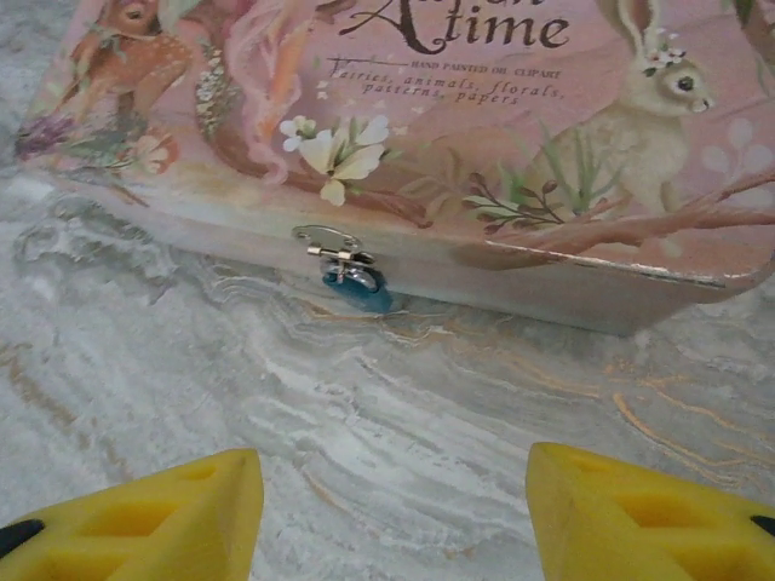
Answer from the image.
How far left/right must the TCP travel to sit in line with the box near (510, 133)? Laterally, the box near (510, 133) lies away from the gripper tips by 3.5 centimeters to the right.
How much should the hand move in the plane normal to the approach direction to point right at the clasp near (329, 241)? In the gripper's frame, pointing the fingers straight at the clasp near (329, 241) calls for a shift of 1.9 centimeters to the left and 2.3 centimeters up.
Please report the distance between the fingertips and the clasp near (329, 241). The distance from the fingertips to the clasp near (329, 241) is 7.8 centimeters.
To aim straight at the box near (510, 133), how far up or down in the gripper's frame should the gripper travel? The vertical component of the box near (510, 133)'s offset from the gripper axis, in the wrist image, is 5.5 centimeters up.
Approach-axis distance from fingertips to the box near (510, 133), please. For the fingertips to be even with the box near (510, 133), the arm must advance 7.5 centimeters.
